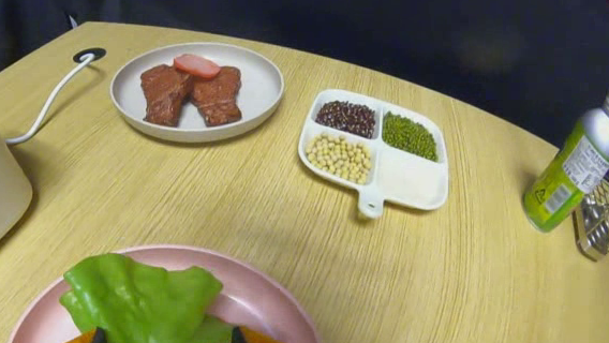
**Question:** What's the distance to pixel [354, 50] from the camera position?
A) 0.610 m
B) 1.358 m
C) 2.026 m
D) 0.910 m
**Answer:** A) 0.610 m

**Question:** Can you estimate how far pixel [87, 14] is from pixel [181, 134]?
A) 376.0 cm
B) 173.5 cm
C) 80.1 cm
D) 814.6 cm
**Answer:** C) 80.1 cm

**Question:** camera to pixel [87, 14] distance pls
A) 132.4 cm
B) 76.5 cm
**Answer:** B) 76.5 cm

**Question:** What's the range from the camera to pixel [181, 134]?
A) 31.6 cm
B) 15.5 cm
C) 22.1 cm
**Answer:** A) 31.6 cm

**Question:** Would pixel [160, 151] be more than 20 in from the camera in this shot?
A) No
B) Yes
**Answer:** A) No

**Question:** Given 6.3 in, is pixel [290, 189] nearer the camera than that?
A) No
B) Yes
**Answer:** A) No

